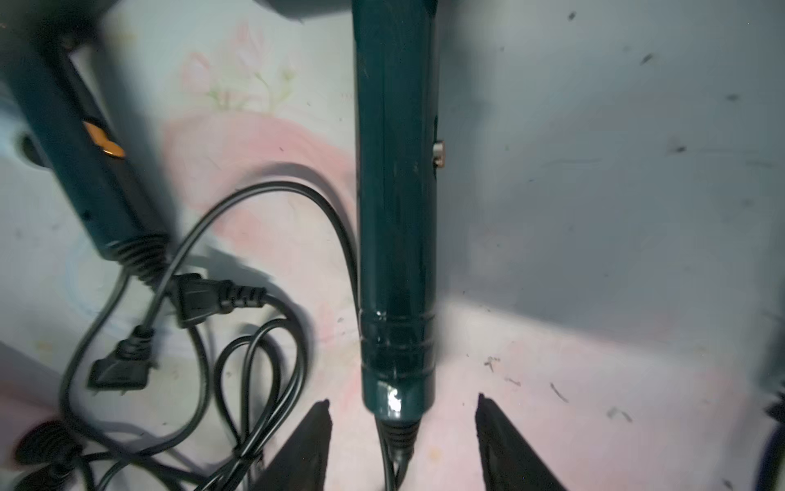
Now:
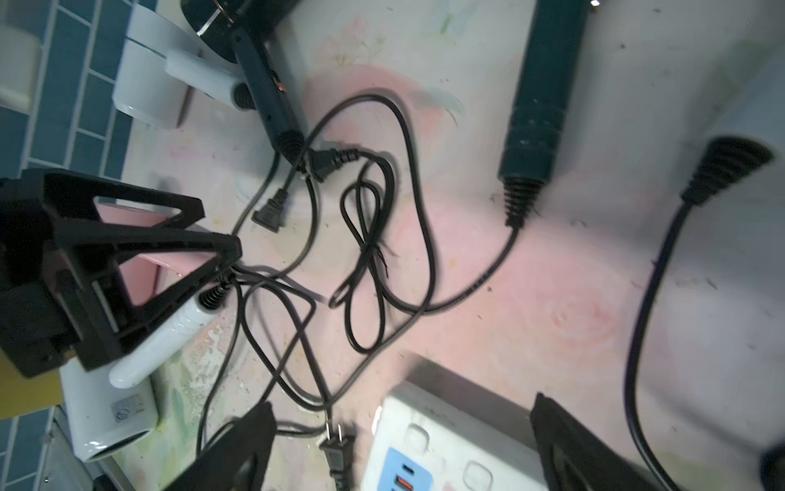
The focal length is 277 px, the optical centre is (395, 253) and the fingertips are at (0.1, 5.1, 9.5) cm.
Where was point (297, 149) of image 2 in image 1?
[159, 263]
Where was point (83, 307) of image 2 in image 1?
out of view
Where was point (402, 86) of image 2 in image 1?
[331, 162]
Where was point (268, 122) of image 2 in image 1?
[89, 221]
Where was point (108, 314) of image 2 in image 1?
out of view
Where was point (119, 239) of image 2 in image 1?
out of view
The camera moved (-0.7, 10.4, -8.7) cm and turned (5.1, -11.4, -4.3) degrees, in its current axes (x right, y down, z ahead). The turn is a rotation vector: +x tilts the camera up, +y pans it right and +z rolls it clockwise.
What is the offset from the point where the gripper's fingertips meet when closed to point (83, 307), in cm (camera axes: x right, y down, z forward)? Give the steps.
In image 1: out of view, so can't triangulate
Depth ~ 12.2 cm
Right of the camera ~ -13.8 cm
Down from the camera ~ 2.2 cm
Offset = (right, down, depth) - fingertips = (-13.8, 2.2, 12.2) - (0.1, 5.1, 9.5) = (-13.9, -2.9, 2.7) cm
Would closing now pinch that exact spot? no
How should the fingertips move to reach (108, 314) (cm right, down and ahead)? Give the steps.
In image 1: out of view, so can't triangulate
Depth ~ 13.2 cm
Right of the camera ~ -13.8 cm
Down from the camera ~ 2.7 cm
Offset = (right, down, depth) - fingertips = (-13.8, 2.7, 13.2) - (0.1, 5.1, 9.5) = (-13.9, -2.4, 3.7) cm
Would closing now pinch that exact spot? no
